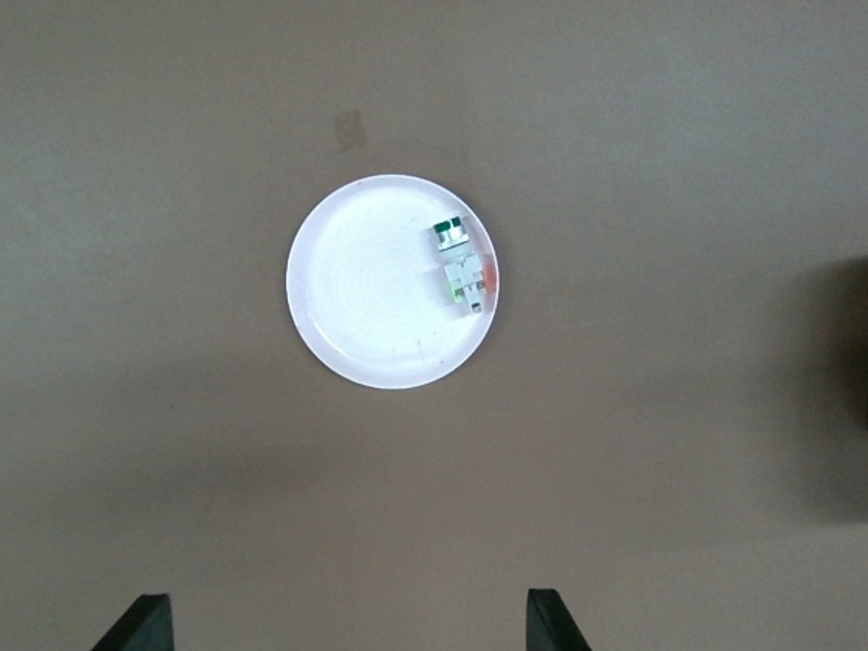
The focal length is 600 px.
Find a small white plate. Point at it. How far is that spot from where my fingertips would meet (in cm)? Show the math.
Where the fingertips would meet: at (353, 604), depth ≈ 16.4 cm
Small white plate: at (375, 310), depth ≈ 54.1 cm
Forward = object depth − fingertip depth = 54.1 − 16.4 = 37.7 cm
Right of the fingertips ≈ -0.4 cm
Down from the fingertips ≈ -12.3 cm
Straight-line distance = √(forward² + right² + down²) = √(37.7² + (-0.4)² + (-12.3)²) = 39.7 cm
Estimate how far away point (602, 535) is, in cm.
58.8
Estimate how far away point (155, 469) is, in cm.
58.3
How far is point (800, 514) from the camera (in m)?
0.578
